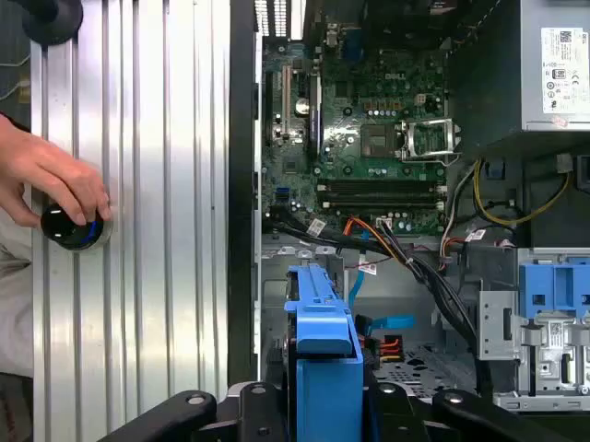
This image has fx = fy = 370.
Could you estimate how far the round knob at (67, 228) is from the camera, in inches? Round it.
17 in from the camera.
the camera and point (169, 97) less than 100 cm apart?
yes
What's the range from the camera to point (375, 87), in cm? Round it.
47 cm.
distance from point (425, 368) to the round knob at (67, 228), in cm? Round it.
Close to 45 cm.
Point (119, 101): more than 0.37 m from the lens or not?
yes
